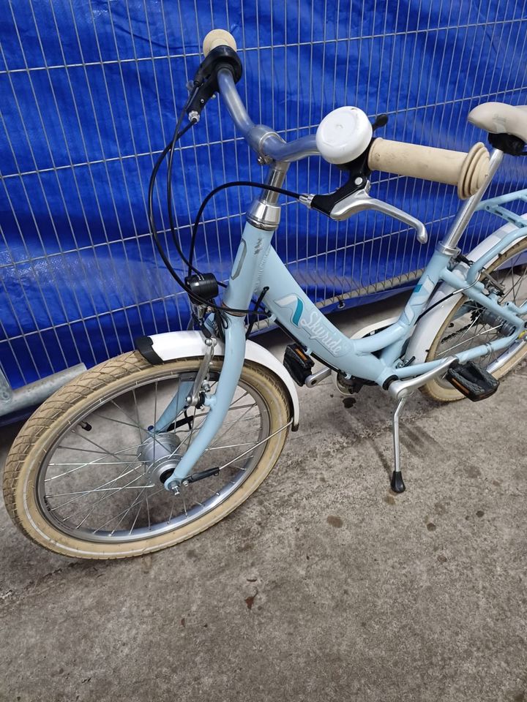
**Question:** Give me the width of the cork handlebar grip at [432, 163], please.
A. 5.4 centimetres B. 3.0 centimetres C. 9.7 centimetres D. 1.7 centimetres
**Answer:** B

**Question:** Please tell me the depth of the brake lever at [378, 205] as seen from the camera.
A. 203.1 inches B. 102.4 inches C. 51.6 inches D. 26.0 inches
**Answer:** D

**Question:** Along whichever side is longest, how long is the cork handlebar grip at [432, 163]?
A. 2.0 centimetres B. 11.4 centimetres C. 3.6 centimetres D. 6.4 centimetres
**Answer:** B

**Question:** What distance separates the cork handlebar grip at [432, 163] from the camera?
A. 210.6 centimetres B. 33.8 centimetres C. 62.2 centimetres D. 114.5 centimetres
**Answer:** C

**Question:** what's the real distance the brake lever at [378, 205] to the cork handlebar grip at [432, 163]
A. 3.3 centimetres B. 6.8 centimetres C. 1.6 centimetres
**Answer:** B

